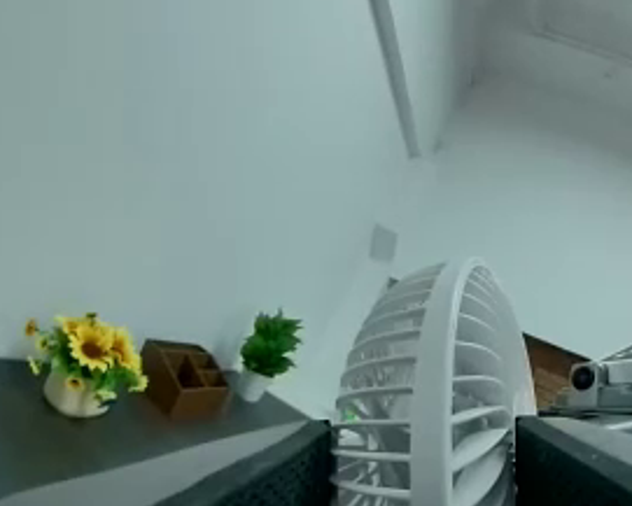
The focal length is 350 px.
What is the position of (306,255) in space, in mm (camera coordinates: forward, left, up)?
(1429, 38, -9)

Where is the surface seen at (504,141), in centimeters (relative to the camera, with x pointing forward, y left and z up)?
(197.0, -117.3, 73.9)

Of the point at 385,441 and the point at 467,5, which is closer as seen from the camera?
the point at 385,441

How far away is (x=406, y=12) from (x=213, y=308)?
1.261 m

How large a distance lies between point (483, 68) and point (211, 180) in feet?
7.266

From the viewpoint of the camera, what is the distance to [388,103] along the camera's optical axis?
148.8 cm

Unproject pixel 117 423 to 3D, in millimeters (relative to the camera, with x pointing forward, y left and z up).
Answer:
(637, 395, -317)

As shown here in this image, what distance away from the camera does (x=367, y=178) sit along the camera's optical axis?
161.7 cm

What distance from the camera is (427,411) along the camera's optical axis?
6.6cm

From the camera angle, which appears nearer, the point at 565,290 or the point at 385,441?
the point at 385,441

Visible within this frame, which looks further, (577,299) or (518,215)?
(518,215)

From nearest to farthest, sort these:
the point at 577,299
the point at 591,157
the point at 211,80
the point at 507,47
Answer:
1. the point at 211,80
2. the point at 577,299
3. the point at 591,157
4. the point at 507,47

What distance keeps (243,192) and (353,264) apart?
0.950m

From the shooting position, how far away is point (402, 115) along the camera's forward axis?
161.5 cm

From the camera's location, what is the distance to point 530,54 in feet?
5.988

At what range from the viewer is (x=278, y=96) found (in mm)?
963

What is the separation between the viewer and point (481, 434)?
0.074m

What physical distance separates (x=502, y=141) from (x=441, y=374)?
92.39 inches

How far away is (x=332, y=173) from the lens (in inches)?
53.25

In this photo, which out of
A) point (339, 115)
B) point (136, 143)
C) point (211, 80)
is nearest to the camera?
point (136, 143)

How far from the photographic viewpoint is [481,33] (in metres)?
1.923

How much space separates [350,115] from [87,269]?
0.996 m

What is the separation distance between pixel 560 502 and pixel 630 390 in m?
0.169
